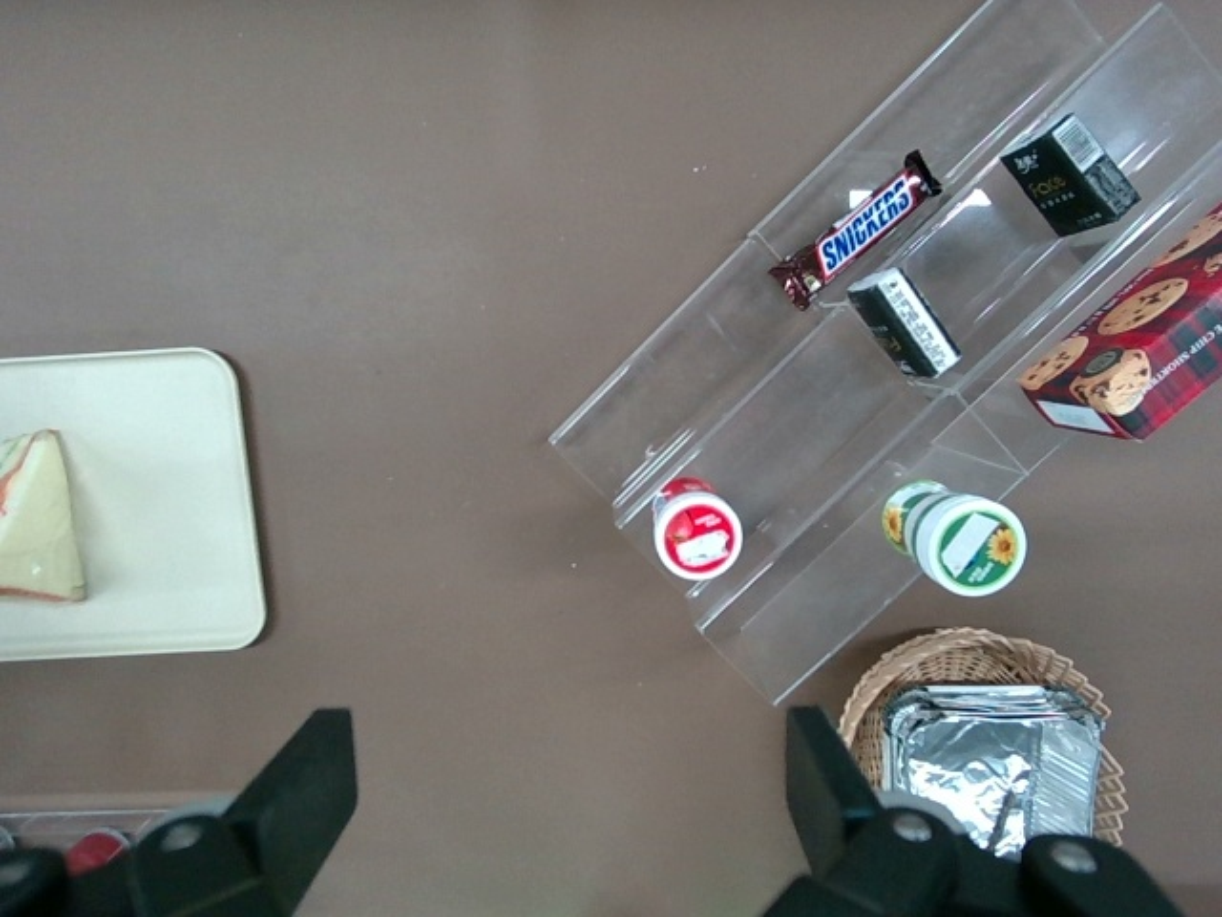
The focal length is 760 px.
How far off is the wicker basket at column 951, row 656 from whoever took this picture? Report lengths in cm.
63.3 cm
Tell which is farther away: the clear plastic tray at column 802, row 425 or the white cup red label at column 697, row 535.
the clear plastic tray
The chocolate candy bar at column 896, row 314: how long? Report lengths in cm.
6.8 cm
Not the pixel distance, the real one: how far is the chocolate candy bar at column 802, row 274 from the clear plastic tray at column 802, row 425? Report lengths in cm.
14.8 cm
